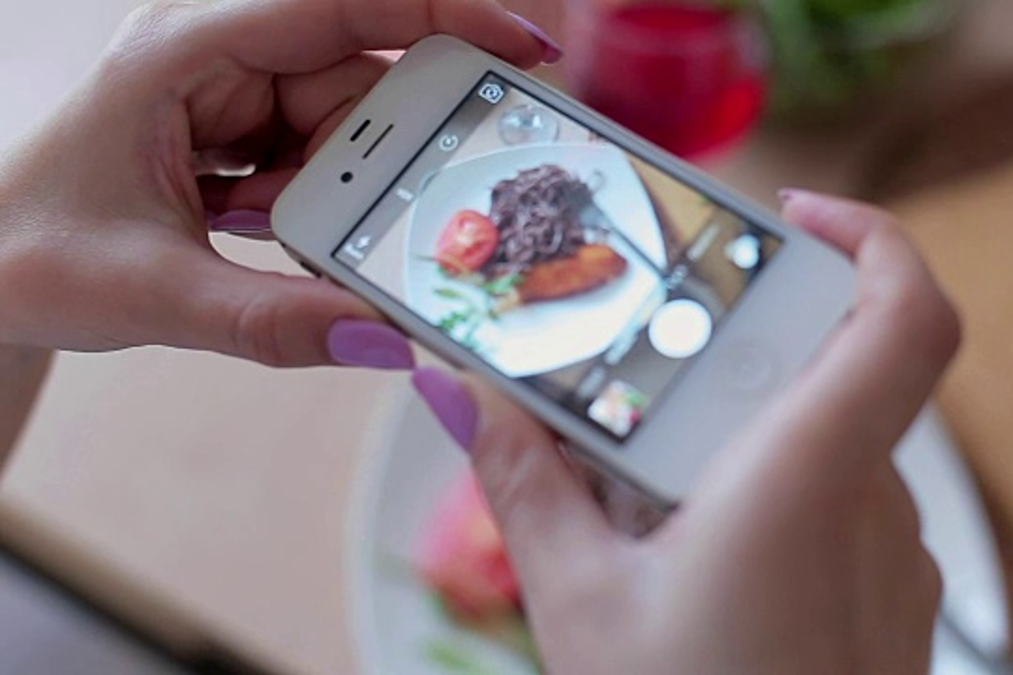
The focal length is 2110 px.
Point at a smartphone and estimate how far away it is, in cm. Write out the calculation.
Pixel: (565, 261)
Edges: (329, 143), (790, 379)
Apparent size = sqrt((790 - 329)^2 + (379 - 143)^2) = 518 px
Actual size: about 11.3 cm
Distance from the camera = focal length * actual size / apparent size = 2110 * 11.3 / 518 = 46.0 cm
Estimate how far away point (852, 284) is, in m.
0.441
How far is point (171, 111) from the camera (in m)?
0.477
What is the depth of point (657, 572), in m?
0.410
